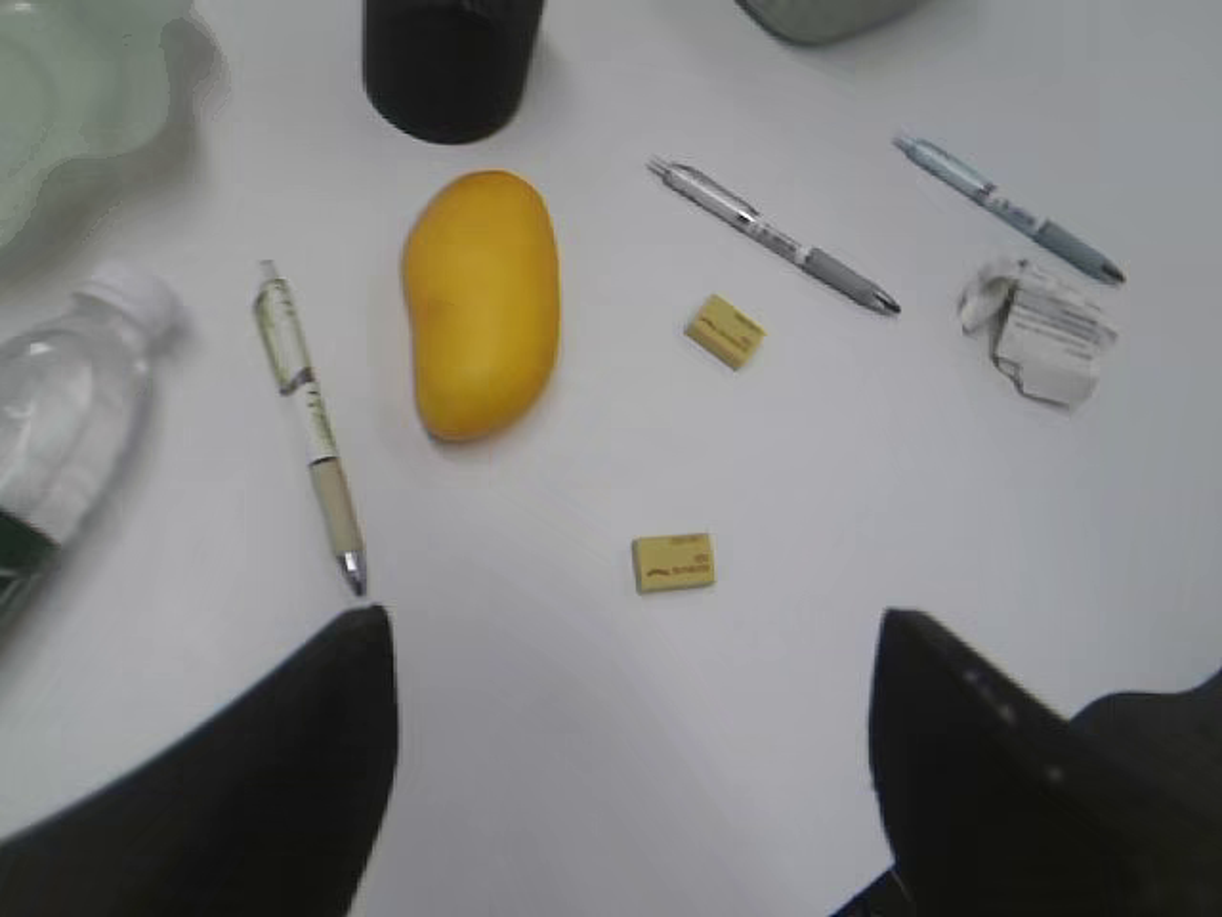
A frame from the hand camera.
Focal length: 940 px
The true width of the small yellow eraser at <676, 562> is two centimetres.
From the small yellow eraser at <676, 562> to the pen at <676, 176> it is nineteen centimetres.
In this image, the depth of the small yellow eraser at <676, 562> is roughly thirty-nine centimetres.
